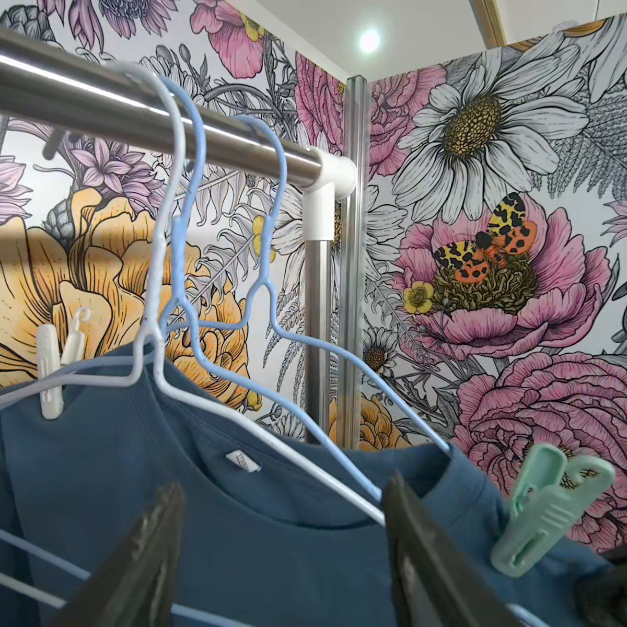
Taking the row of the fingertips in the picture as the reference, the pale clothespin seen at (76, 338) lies above it.
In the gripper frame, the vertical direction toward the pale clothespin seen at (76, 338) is down.
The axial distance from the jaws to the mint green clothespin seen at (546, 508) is 3cm.
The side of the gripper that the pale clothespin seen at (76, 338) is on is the left.
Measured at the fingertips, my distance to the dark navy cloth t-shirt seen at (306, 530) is 12cm.
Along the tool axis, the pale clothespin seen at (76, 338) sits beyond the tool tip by 22cm.
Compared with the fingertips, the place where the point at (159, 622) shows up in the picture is lower.
